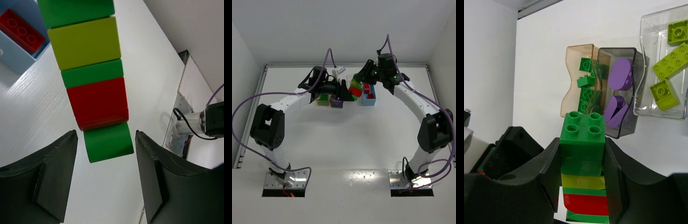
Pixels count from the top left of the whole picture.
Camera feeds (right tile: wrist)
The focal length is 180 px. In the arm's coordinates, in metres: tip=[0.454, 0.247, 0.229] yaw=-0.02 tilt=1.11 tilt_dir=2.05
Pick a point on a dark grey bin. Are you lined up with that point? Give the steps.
Dark grey bin: at (624, 126)
Where the gripper would land if lowered straight down: (677, 130)
Error right in the picture: about -0.081 m
Error up in the picture: about 0.008 m
Picture right, in the arm's axes = (cos(yaw), sin(yaw)) = (cos(-0.02), sin(-0.02)) = (1.000, -0.020)
Picture up, in the arm's axes = (-sin(yaw), cos(yaw)) = (0.020, 1.000)
Move = error right * picture right + error up * picture up = -0.081 * (1.000, -0.020) + 0.008 * (0.020, 1.000) = (-0.081, 0.010) m
Goal = tip + move = (0.454, 0.247) + (-0.081, 0.010) = (0.373, 0.257) m
Length of the move = sqrt((-0.081)^2 + 0.010^2) = 0.082 m
Lined up (within 0.02 m)? 0.082 >= 0.02, so no
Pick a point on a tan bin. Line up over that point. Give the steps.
Tan bin: at (573, 79)
Where the gripper would land if lowered straight down: (677, 130)
Error right in the picture: about -0.212 m
Error up in the picture: about 0.118 m
Picture right, in the arm's axes = (cos(yaw), sin(yaw)) = (cos(-0.02), sin(-0.02)) = (1.000, -0.020)
Picture up, in the arm's axes = (-sin(yaw), cos(yaw)) = (0.020, 1.000)
Move = error right * picture right + error up * picture up = -0.212 * (1.000, -0.020) + 0.118 * (0.020, 1.000) = (-0.210, 0.122) m
Goal = tip + move = (0.454, 0.247) + (-0.210, 0.122) = (0.244, 0.369) m
Length of the move = sqrt((-0.210)^2 + 0.122^2) = 0.243 m
Lined up before the move (within 0.02 m)? 0.243 >= 0.02, so no
